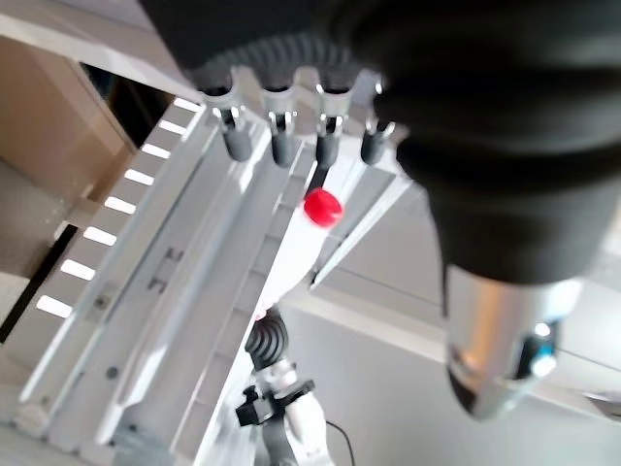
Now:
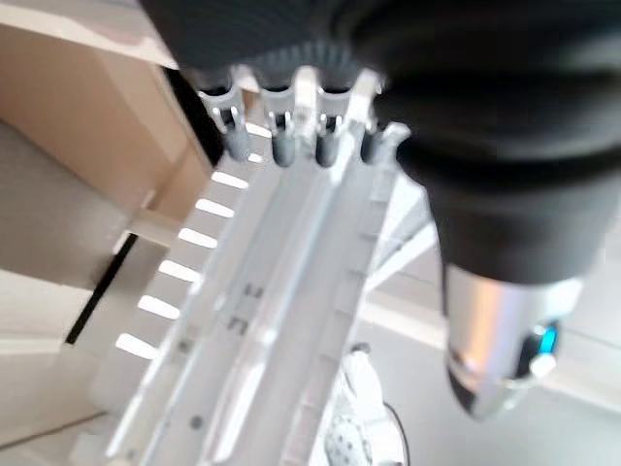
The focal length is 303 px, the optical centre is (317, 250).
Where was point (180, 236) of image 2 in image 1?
[106, 204]
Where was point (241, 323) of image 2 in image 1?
[160, 284]
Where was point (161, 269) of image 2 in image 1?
[84, 235]
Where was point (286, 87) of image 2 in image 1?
on the gripper
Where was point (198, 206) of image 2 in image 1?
[125, 176]
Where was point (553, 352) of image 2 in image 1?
on the gripper
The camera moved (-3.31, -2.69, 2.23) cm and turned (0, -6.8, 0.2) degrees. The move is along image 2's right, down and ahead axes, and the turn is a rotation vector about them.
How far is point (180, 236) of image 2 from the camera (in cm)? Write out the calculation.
In image 1: (106, 204)
Lens distortion: small
Corrected for the turn = (106, 204) rotated by (0, 6.8, -0.2) degrees = (155, 208)
Disparity in y = 208 − 236 = -28 px
Pixels from centre = 208 − 250 = -42 px
Depth = (focal length × move down − pixels from centre × move ahead) ÷ disparity = (303 × (-2.69) − (-42) × 2.23) ÷ (-28) = (-815.07 − (-93.66)) ÷ (-28) = -721.41 ÷ (-28) = 25.8 cm
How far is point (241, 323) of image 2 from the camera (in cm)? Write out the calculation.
In image 1: (160, 284)
Lens distortion: small
Corrected for the turn = (160, 284) rotated by (0, 6.8, -0.2) degrees = (203, 283)
Disparity in y = 283 − 323 = -40 px
Pixels from centre = 283 − 250 = 33 px
Depth = (focal length × move down − pixels from centre × move ahead) ÷ disparity = (303 × (-2.69) − 33 × 2.23) ÷ (-40) = (-815.07 − 73.59) ÷ (-40) = -888.66 ÷ (-40) = 22.2 cm
